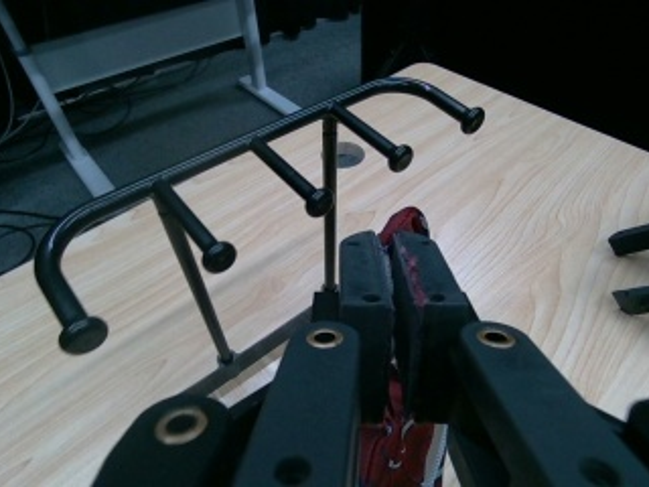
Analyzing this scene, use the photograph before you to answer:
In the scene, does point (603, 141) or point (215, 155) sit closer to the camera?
point (215, 155)

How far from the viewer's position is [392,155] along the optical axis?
186 mm

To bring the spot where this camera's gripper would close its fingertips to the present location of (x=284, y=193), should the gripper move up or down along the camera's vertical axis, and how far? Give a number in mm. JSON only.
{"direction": "up", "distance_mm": 58}

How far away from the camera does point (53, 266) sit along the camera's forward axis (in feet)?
0.48

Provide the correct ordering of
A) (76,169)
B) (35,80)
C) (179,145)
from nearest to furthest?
(35,80)
(76,169)
(179,145)

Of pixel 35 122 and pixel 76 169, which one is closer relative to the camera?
pixel 76 169

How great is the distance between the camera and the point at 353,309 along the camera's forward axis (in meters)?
0.08

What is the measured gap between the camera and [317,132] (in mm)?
525

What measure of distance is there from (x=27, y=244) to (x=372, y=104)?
3.871ft

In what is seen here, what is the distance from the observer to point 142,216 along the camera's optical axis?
0.44 meters

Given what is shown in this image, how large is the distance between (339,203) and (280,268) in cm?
9.8

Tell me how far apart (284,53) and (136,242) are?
1.90 meters

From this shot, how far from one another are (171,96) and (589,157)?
170.0 cm

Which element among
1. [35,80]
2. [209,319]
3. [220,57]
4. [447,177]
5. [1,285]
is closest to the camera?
[209,319]

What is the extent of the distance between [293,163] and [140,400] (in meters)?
0.28

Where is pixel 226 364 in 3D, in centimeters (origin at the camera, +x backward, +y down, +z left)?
(-29.4, 8.0, 6.5)

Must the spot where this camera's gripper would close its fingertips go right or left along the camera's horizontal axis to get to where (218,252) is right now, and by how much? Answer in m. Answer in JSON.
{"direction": "left", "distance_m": 0.050}

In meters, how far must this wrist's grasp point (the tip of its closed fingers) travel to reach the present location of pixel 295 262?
0.28

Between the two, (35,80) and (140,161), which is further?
(140,161)

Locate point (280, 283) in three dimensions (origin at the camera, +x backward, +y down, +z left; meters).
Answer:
(-0.377, 0.034, 0.037)

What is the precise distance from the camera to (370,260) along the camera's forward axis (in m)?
0.09

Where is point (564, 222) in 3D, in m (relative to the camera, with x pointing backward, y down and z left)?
(-0.414, -0.021, -0.232)

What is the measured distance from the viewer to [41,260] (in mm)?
147

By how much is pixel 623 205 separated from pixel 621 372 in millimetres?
193

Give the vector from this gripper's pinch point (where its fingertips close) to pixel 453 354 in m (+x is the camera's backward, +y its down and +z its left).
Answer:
(0.037, 0.013, -0.008)

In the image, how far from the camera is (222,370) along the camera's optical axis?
0.29 meters

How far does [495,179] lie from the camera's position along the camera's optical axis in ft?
1.50
